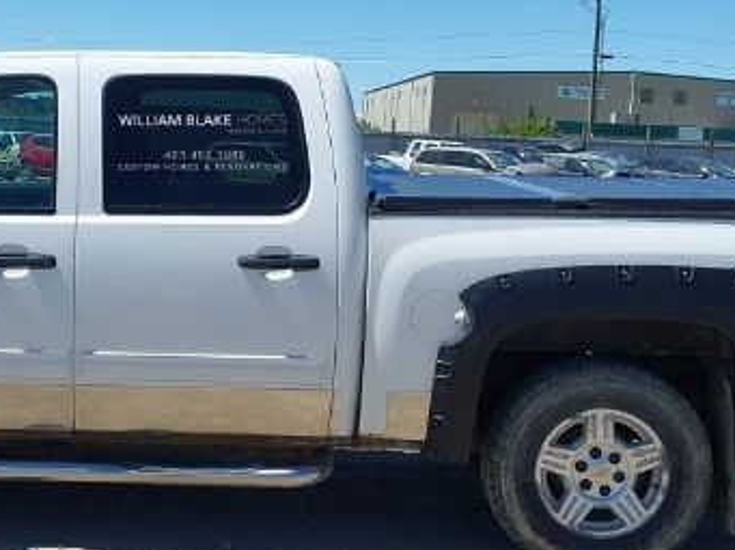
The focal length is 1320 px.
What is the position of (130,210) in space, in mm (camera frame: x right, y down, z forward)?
(-902, -246, 4938)

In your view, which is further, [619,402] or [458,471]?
[458,471]

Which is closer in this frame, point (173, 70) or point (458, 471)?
point (173, 70)

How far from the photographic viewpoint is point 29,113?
16.4 feet

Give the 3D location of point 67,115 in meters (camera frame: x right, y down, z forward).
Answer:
(-1.16, -0.62, 4.98)

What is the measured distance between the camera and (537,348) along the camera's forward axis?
17.1 ft

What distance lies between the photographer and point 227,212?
4.98 meters

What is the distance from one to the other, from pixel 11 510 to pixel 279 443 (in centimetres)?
132

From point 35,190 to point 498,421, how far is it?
2006 millimetres

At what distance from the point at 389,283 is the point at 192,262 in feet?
2.45

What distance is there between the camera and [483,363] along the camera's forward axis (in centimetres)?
504

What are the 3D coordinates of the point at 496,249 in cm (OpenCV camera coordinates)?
(47, -10, 504)

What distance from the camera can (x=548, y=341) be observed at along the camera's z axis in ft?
17.1

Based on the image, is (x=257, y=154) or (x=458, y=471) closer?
(x=257, y=154)

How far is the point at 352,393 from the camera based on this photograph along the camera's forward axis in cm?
506

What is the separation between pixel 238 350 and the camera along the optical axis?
495cm

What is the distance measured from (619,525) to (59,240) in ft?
7.91

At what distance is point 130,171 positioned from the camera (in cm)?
498

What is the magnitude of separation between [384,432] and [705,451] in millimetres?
1212

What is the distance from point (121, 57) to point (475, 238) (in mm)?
1539

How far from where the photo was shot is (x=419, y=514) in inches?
235
